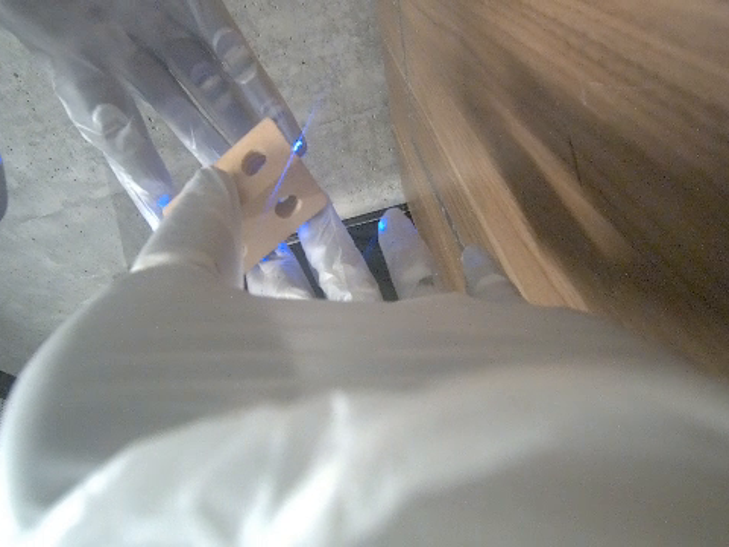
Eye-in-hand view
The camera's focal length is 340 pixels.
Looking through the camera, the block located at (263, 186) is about 13.6 cm away.
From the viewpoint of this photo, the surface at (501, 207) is 25.6 cm away.
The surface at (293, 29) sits 63.7 cm from the camera.
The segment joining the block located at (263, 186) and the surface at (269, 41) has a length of 64.2 cm.
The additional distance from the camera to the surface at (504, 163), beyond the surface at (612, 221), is 9.0 cm.
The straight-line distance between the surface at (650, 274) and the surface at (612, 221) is 2.4 cm.
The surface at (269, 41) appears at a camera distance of 64.3 cm.
